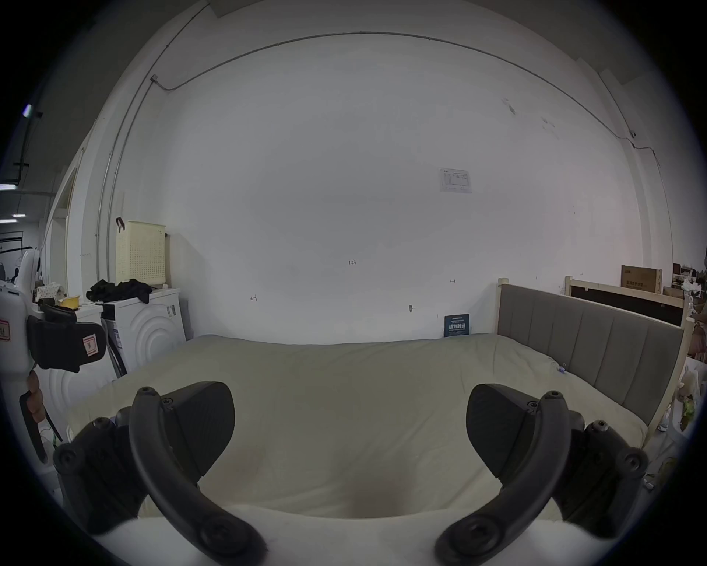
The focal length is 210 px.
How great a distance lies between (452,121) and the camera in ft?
3.522

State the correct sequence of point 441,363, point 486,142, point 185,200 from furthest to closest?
point 185,200 → point 486,142 → point 441,363

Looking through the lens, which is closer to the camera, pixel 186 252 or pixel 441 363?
pixel 441 363

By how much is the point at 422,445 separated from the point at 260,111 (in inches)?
79.35

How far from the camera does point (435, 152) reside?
3.650 ft

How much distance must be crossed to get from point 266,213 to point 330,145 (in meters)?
0.592

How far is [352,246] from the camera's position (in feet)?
3.907

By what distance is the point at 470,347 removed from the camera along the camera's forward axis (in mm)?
958

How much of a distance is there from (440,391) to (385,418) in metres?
0.236

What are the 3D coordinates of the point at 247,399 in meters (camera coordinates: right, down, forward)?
(-0.373, 0.407, 0.602)

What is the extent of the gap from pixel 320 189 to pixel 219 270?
855mm

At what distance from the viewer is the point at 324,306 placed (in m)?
1.224

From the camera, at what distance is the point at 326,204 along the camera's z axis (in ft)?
3.848

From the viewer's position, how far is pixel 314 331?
123.9 cm

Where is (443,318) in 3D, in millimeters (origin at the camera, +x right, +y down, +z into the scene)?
(554, 217, 1212)

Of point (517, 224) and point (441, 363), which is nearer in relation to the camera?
point (441, 363)

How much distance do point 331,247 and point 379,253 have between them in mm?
278

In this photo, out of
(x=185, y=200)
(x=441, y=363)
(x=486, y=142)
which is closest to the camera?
(x=441, y=363)

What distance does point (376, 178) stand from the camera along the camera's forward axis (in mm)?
1149

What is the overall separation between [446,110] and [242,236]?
1673 mm

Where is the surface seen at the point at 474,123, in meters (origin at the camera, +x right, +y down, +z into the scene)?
(0.879, -1.171, 1.064)

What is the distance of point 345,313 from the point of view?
122.4cm
